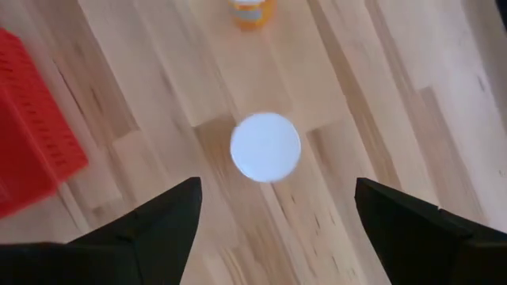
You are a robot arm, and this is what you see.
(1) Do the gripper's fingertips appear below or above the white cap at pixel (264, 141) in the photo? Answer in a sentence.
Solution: The gripper's fingertips appear below the white cap at pixel (264, 141) in the photo.
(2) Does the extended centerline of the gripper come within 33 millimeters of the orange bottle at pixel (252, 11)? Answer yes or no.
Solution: no
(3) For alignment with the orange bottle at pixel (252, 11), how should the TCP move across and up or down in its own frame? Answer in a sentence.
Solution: It's 14 millimeters to the left and 79 millimeters up in the gripper's frame.
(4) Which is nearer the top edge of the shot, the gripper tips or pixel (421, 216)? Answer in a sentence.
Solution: The gripper tips are closer to the top edge than pixel (421, 216).
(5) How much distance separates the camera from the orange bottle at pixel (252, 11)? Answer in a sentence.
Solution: The camera is 178 millimeters from the orange bottle at pixel (252, 11).
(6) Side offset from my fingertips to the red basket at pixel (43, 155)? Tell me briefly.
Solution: 163 millimeters to the left or so.
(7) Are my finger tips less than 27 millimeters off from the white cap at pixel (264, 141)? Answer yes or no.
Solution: no
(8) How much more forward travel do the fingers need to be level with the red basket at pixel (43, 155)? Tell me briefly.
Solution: Roughly 70 millimeters ahead of the tips.
